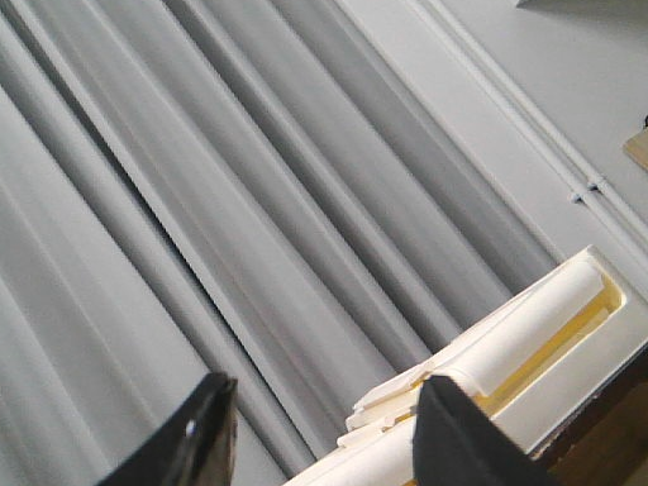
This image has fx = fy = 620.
Query: distance camera the point at (263, 441)
Result: approximately 866 millimetres
Query: Report the depth value at the point at (600, 384).
Result: approximately 403 millimetres
Query: Roughly how far is the point at (630, 108) from the point at (600, 29) in the actual scene?
Result: approximately 212 millimetres
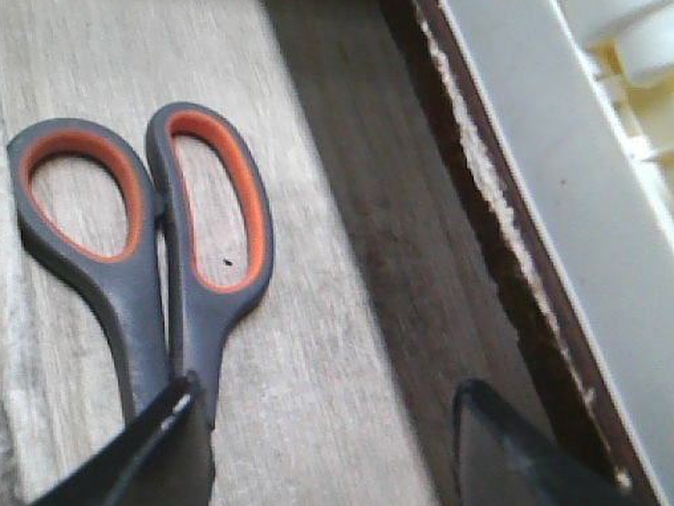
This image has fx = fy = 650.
Query: distance camera the point at (670, 116)
Result: approximately 140 millimetres
Query: Report the depth value at the scissors at (162, 238).
Result: approximately 200 millimetres
Query: Roughly how far is the drawer at (348, 383) from the scissors at (162, 238) in the actual scene?
Result: approximately 75 millimetres
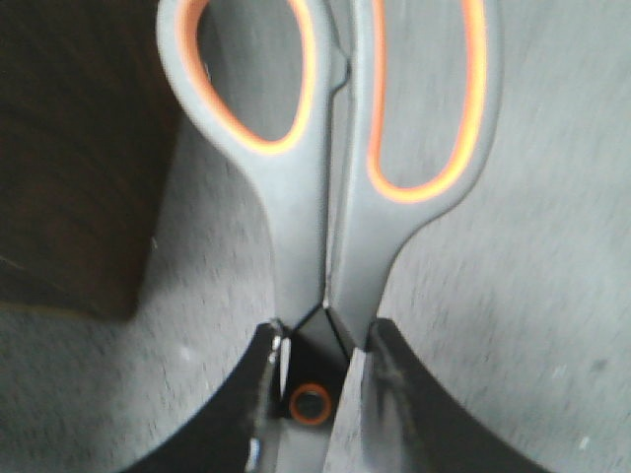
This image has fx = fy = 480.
Query: distance camera the scissors at (297, 227)
Result: approximately 113 millimetres
Query: Report the depth value at the point at (159, 331).
Result: approximately 304 millimetres
Query: Roughly how far is the scissors at (297, 227) from the point at (606, 163) in the actual scene?
Result: approximately 323 millimetres
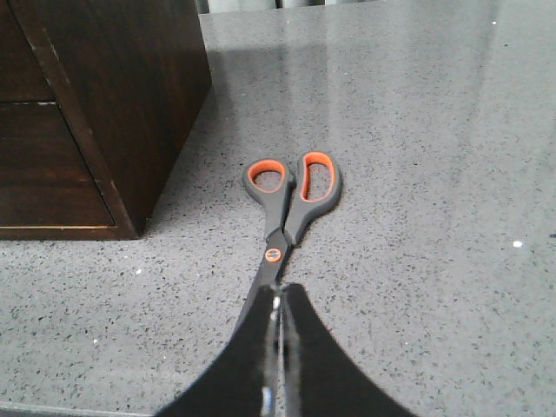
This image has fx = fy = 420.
Query: distance camera the scissors at (290, 204)
Result: approximately 328 millimetres
Query: Report the depth value at the point at (60, 249).
Result: approximately 321 millimetres
Query: Roughly how far is the scissors at (290, 204) from the point at (244, 254) in the actual scene?
Result: approximately 55 millimetres
